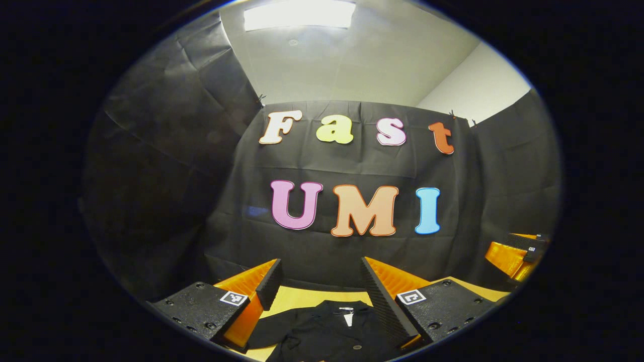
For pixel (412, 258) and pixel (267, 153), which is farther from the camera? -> pixel (267, 153)
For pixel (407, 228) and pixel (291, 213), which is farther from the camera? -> pixel (291, 213)
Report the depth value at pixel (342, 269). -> 71.1 cm
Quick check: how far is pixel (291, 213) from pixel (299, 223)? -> 8.1 cm
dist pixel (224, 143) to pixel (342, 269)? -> 104.6 cm
